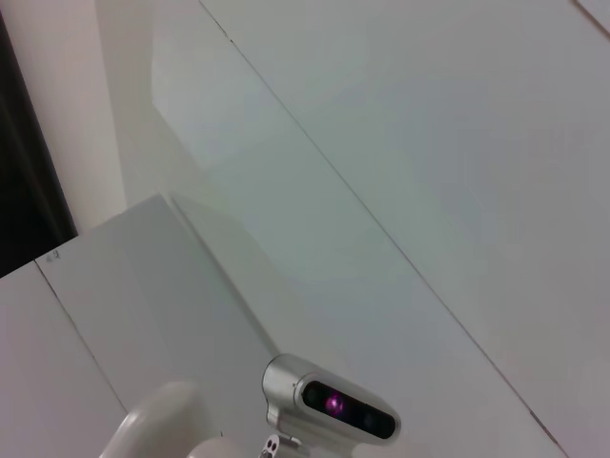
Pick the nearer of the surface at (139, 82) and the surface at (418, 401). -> the surface at (418, 401)
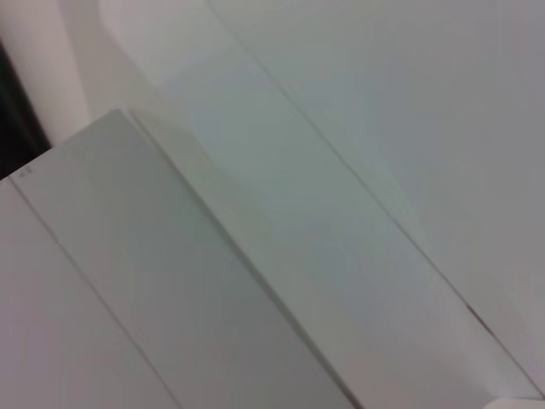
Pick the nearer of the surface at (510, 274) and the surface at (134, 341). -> the surface at (510, 274)
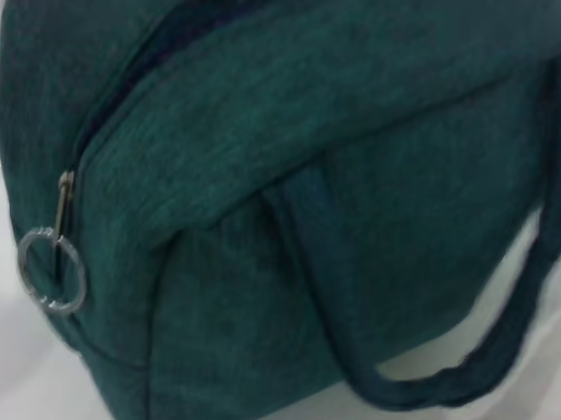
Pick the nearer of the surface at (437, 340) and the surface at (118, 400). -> the surface at (118, 400)
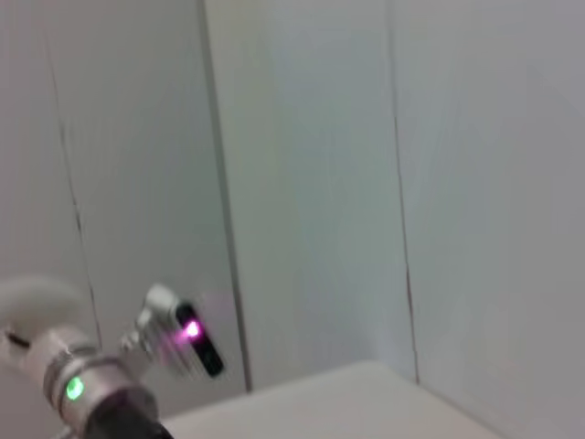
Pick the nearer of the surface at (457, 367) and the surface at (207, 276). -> the surface at (457, 367)
